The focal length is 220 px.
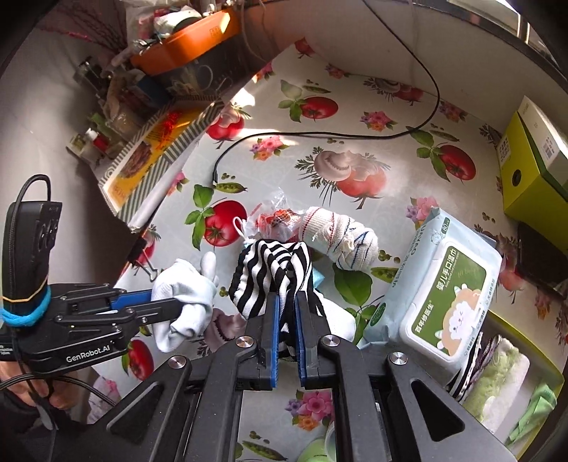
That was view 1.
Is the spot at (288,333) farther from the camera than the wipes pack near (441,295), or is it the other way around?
the wipes pack near (441,295)
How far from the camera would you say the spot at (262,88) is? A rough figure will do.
approximately 33 cm
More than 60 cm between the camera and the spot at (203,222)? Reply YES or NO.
NO
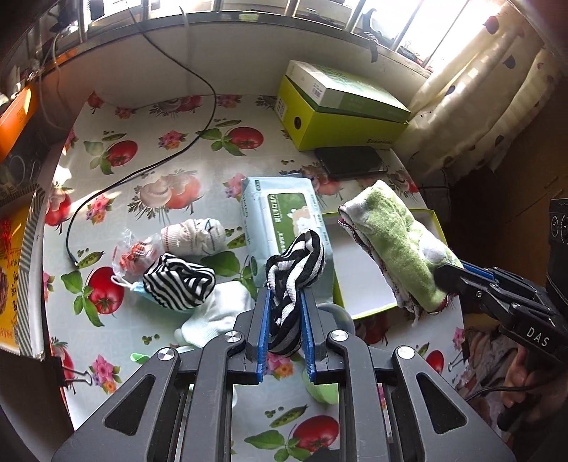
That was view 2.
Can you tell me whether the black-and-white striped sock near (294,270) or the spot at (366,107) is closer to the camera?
the black-and-white striped sock near (294,270)
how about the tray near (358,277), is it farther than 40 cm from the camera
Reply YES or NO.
NO
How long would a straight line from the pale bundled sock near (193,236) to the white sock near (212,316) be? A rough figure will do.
approximately 10 cm
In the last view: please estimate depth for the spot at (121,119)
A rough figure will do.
approximately 33 cm
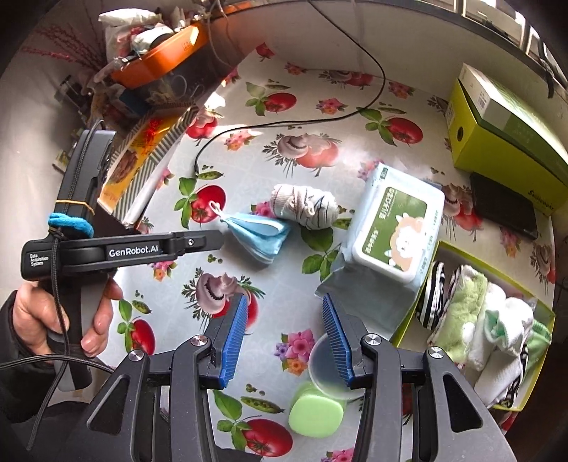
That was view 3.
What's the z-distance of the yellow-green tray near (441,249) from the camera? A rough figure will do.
approximately 20 cm
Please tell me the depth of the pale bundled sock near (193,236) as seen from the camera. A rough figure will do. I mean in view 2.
approximately 24 cm
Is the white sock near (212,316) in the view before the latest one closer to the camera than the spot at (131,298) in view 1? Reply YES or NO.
NO
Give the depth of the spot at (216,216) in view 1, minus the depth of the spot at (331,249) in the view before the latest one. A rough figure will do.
4 cm
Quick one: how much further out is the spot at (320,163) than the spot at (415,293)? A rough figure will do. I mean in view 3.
approximately 14 cm
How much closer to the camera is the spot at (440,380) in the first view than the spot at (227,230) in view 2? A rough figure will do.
18 cm
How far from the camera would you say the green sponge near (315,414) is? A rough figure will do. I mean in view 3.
approximately 15 cm
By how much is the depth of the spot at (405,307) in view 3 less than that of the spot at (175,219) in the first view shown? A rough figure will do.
14 cm
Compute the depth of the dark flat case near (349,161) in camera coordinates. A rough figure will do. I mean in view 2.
approximately 41 cm
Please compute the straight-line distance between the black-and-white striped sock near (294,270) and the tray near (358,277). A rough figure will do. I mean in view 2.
approximately 23 cm
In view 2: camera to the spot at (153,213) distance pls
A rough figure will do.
approximately 28 cm
